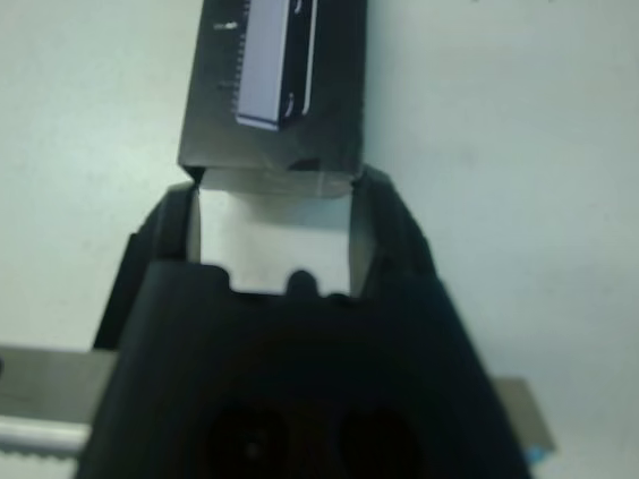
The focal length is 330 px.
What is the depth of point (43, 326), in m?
0.140
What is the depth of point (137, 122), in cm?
15.1
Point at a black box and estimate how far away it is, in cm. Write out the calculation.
Position in the image: (273, 121)
Edges: (194, 61), (364, 66)
Size in the image = √((364 - 194)² + (66 - 61)²) = 170 px
Real size ≈ 5.3 cm
Depth = focal length · real size / size in the image = 330 · 5.3 / 170 = 10.3 cm
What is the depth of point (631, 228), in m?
0.136
